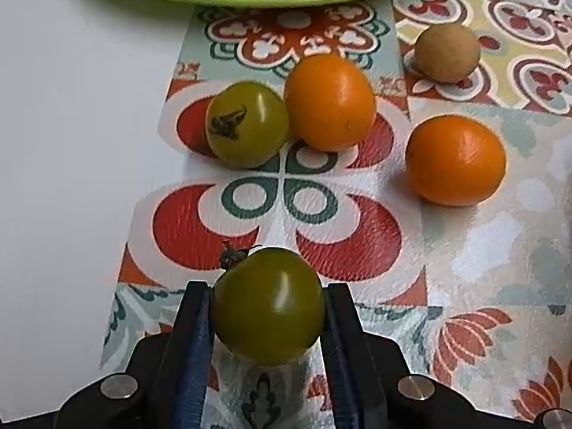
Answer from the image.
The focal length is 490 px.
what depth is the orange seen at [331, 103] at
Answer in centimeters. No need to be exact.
Approximately 16cm.

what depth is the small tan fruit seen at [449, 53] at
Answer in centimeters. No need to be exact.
Approximately 19cm.

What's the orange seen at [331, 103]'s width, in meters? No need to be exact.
Approximately 0.03m.

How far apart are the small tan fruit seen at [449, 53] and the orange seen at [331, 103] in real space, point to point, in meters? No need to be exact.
Approximately 0.07m.

